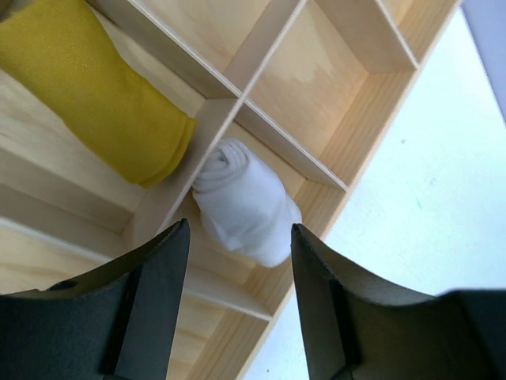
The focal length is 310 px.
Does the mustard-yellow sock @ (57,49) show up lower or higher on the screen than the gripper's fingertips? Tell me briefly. The mustard-yellow sock @ (57,49) is higher in the shot.
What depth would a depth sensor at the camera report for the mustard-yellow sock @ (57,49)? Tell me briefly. The mustard-yellow sock sits 12.3 cm from the camera.
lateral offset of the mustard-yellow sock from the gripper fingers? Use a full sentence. The lateral shift required before the jaws line up with the mustard-yellow sock is 7.3 cm left.
